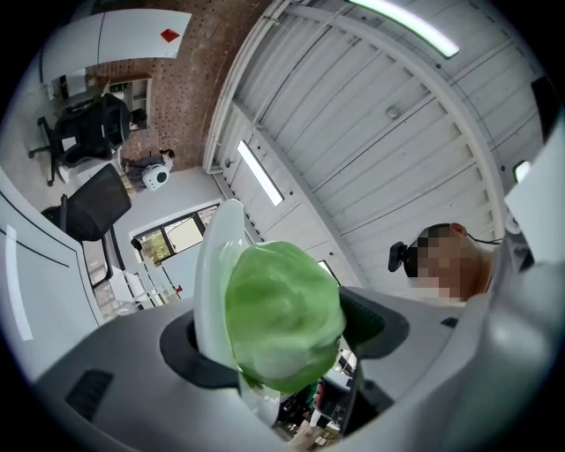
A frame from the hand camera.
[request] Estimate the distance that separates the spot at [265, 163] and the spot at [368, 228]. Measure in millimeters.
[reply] 1884 mm.
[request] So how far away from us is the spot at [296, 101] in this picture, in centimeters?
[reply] 139.8 cm.
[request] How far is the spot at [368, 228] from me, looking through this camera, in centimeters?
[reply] 149.2 cm.
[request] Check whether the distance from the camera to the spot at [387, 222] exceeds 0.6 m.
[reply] Yes.
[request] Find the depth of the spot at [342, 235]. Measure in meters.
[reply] 1.766 m.
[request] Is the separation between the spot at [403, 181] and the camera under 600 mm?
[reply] No.
